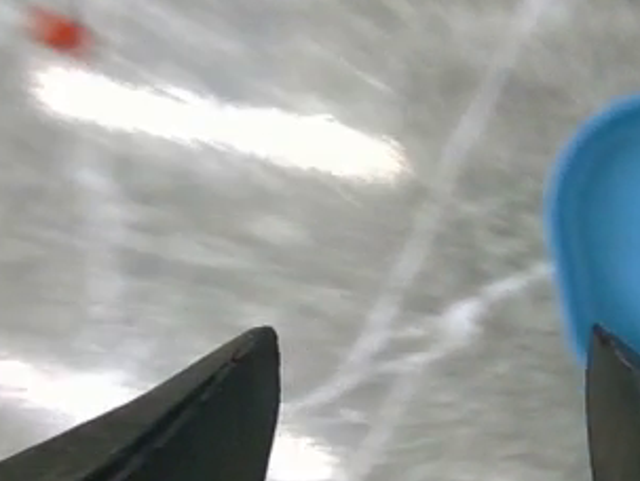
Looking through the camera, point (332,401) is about 12.3 inches away.
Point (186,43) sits 12.8 inches from the camera.
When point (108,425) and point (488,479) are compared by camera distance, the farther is point (488,479).
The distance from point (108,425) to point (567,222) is 7.8 inches.
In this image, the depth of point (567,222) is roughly 10.6 inches.
